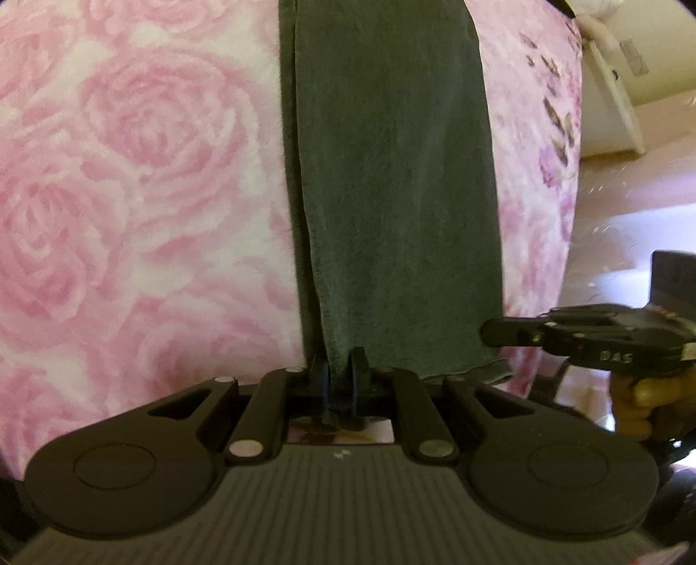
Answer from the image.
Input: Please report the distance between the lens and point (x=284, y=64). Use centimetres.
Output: 17.2 centimetres
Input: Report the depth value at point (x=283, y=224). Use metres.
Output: 0.173 metres
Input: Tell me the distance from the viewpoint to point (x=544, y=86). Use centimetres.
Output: 35.0 centimetres
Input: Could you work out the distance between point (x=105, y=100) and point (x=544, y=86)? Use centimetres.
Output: 52.3 centimetres
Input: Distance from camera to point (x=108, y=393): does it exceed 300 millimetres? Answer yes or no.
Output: no
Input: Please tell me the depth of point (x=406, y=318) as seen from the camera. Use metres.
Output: 0.200 metres
